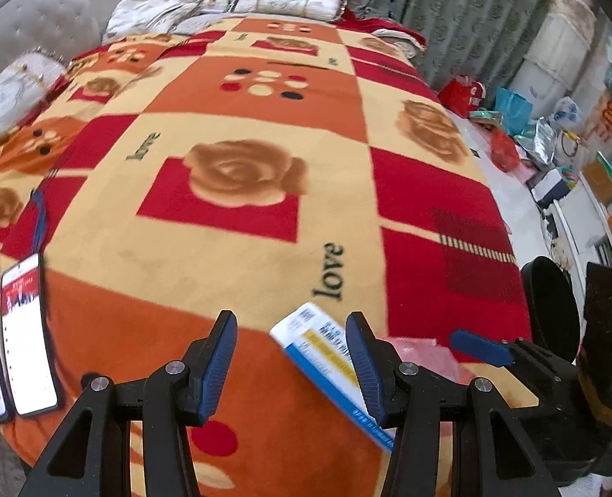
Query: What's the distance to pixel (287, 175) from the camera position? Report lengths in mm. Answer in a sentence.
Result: Measured from the camera, pixel (287, 175) is 273mm away.
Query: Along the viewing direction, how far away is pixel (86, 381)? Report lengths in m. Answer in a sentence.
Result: From where the picture was taken, pixel (86, 381) is about 0.136m away.
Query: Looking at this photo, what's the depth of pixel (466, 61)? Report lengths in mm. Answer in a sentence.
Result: The camera sees pixel (466, 61) at a depth of 1485mm.
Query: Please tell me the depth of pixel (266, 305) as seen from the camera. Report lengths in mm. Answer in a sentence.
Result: Relative to the camera, pixel (266, 305) sits at a depth of 202mm.
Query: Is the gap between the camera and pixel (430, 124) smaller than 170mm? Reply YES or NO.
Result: NO
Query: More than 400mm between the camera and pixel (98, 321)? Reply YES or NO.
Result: NO
